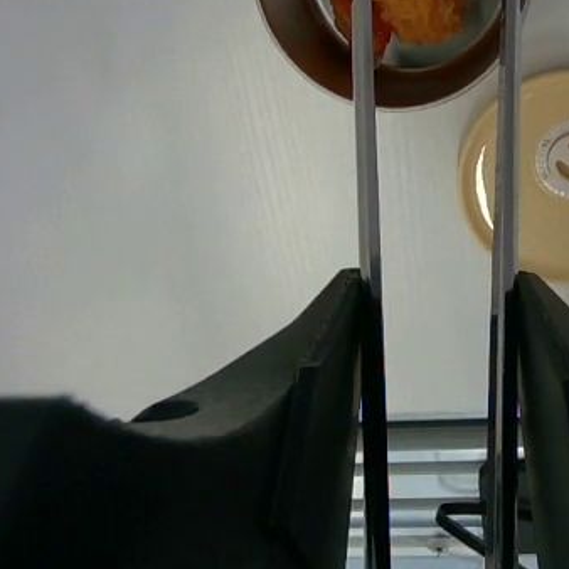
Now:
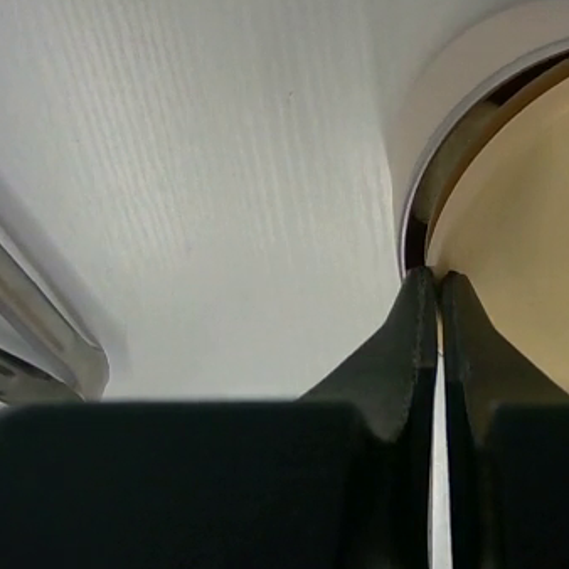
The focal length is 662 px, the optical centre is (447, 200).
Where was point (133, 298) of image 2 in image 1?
[139, 89]
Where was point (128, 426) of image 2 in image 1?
on the gripper
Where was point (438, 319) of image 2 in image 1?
on the gripper
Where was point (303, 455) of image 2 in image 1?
on the gripper
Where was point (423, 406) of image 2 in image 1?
on the gripper
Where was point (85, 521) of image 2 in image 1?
on the gripper
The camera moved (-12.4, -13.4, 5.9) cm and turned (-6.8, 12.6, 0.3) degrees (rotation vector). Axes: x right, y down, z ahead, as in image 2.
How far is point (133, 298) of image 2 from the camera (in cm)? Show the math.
In image 1: (139, 89)
Lens distortion: small
Corrected for the turn = (139, 89) rotated by (6.8, -12.6, -0.3) degrees = (-77, -15)
Shift in y = -15 - 298 = -313 px
Pixels from centre = -15 - 200 = -215 px
Depth = (focal length * move down - pixels from centre * move ahead) / shift = (662 * (-13.4) - (-215) * 5.9) / (-313) = (-8870.8 - (-1268.5)) / (-313) = -7602.3 / (-313) = 24.3 cm
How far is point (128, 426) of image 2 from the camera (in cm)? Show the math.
In image 1: it moves with the camera, so can't triangulate
Depth ≈ 3.4 cm
